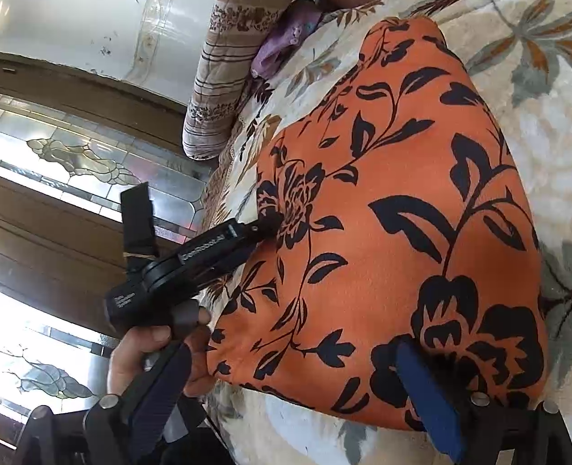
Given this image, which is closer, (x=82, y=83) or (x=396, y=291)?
(x=396, y=291)

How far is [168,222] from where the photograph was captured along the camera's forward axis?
3.134 ft

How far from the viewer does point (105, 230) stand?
2.767ft

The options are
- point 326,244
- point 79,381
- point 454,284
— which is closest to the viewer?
point 454,284

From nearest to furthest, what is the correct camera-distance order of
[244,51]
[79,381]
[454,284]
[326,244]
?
[454,284], [326,244], [244,51], [79,381]

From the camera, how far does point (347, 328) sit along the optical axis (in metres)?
0.134

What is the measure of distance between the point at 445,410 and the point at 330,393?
2.95 inches

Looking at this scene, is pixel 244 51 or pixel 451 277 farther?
pixel 244 51

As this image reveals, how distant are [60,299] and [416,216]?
42.49 inches

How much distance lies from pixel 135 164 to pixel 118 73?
17.79 inches

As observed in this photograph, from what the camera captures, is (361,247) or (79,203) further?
(79,203)

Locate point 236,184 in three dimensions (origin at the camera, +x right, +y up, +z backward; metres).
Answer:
(-0.102, 0.101, -0.564)

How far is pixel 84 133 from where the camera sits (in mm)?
823

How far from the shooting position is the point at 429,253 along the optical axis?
0.379ft

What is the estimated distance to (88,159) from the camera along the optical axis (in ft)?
2.731

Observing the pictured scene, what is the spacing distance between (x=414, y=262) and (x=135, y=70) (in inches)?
48.48

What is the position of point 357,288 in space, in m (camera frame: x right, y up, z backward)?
(0.036, -0.028, -0.136)

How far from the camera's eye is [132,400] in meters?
0.067

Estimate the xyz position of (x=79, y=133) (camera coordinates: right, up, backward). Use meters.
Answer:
(-0.799, 0.410, -0.811)

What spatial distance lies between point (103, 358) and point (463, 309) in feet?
3.604

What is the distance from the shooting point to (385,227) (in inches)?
5.24

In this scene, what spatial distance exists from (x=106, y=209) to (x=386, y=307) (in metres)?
1.024

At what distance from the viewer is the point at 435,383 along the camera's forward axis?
0.075m
